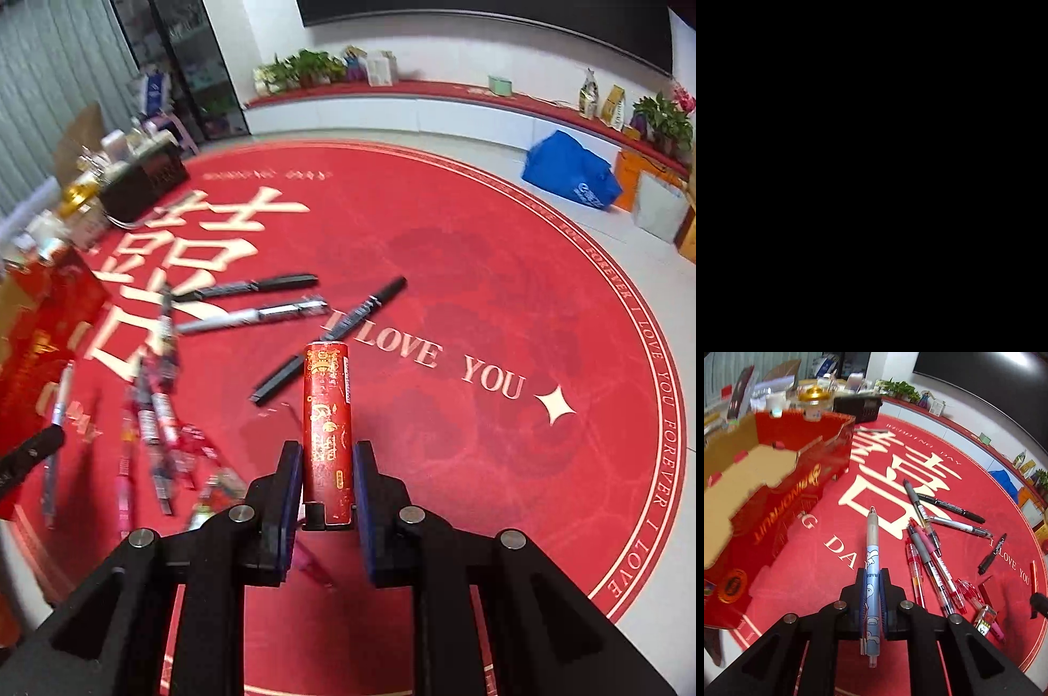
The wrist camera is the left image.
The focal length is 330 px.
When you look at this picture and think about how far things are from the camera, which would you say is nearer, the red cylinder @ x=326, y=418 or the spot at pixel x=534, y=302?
The red cylinder @ x=326, y=418 is in front.
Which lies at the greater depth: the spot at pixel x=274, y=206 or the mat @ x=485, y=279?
That's the spot at pixel x=274, y=206.
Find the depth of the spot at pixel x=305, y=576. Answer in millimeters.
It's about 142 millimeters away.
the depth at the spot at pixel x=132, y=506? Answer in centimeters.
It's 17.3 centimeters away.
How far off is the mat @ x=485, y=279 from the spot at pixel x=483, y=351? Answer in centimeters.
approx 7.1 centimeters
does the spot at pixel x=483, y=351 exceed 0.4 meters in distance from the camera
No.
